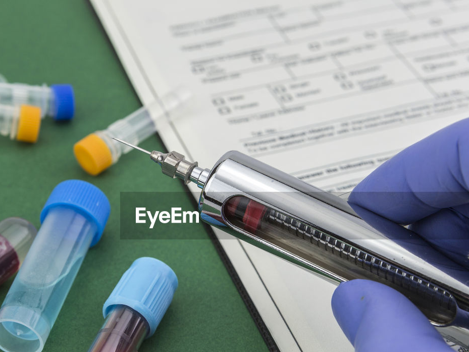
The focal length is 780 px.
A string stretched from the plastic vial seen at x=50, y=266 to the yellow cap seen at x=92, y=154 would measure 48 millimeters.
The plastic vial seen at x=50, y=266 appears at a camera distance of 235 millimeters.
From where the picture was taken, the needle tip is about 233 millimeters away.
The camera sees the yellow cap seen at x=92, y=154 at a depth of 265 millimeters.
